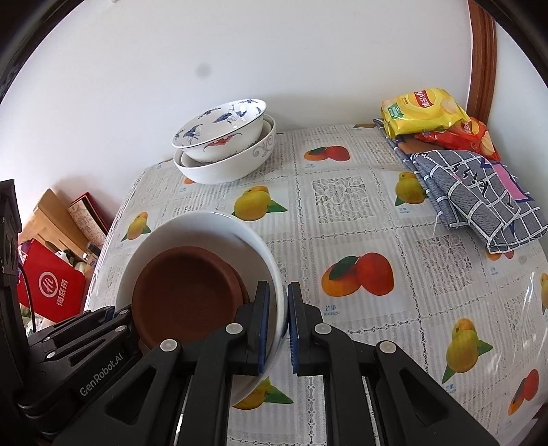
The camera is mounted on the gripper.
- sensor-to-surface at (294, 136) distance: 42.6 centimetres.
- the surface at (185, 179) observed depth: 40.6 centimetres.
- the surface at (224, 136) camera depth: 27.5 centimetres.
- front-most of the surface at (203, 329), the surface at (236, 324): The surface at (236, 324).
